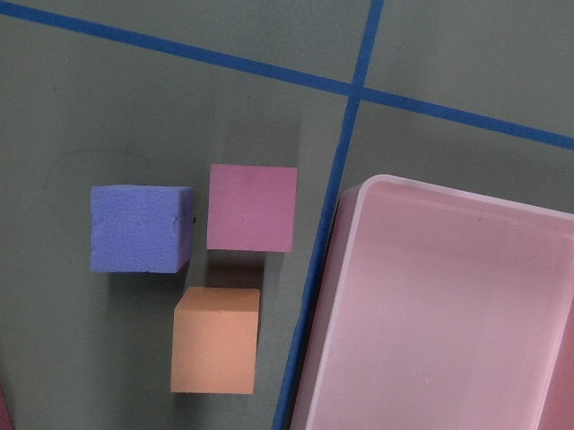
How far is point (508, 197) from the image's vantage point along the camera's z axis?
36.1cm

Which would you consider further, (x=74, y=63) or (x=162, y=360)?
(x=162, y=360)

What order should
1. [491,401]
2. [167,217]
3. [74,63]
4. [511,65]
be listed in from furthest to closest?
[491,401]
[511,65]
[74,63]
[167,217]

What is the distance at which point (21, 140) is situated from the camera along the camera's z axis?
329mm

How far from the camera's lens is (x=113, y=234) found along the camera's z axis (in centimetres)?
28.3

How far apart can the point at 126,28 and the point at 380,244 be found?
27.1cm

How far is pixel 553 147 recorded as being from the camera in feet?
1.177

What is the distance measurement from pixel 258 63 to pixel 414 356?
284 mm

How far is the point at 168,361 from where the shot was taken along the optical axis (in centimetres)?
35.2

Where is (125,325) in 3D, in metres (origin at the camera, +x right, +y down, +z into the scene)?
(-0.134, 0.093, 0.347)

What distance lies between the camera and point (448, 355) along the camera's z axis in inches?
14.42

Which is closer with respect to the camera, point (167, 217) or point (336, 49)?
point (167, 217)

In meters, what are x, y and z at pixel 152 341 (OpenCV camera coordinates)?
(-0.112, 0.107, 0.350)

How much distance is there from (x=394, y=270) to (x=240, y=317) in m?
0.142

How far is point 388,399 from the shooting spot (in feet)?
1.200

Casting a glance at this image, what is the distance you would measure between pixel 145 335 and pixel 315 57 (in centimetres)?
27.0

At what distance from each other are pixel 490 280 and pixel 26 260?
39.1cm

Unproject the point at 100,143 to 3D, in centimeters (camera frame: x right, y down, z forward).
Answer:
(-14.9, -5.7, 33.3)

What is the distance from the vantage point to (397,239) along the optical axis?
354mm

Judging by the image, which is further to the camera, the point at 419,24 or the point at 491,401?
the point at 491,401

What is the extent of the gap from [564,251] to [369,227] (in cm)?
17.7

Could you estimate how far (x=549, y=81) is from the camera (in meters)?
0.354

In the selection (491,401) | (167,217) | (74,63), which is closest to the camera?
(167,217)
